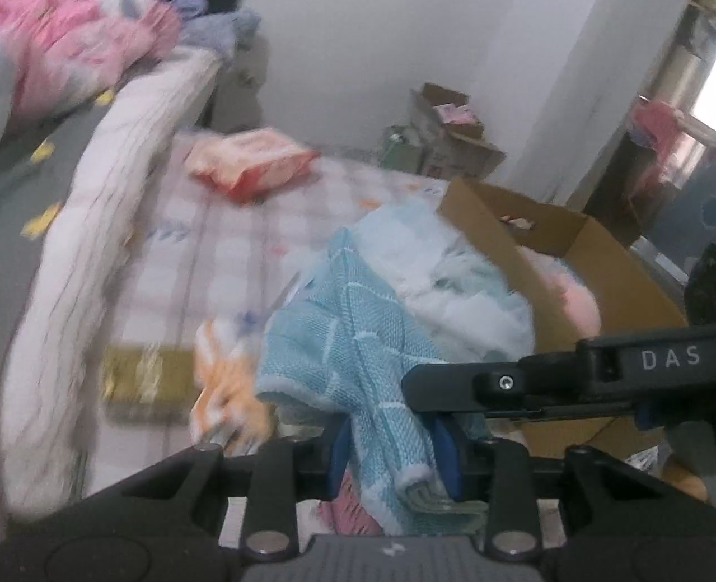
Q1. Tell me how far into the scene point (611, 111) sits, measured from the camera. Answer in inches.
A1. ~54.6 in

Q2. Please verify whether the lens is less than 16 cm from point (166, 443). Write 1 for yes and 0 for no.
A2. 0

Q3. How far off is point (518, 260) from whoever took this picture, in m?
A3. ~0.389 m

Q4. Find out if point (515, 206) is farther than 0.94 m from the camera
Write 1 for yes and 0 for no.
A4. 0

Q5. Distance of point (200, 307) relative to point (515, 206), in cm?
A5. ~44.5 cm

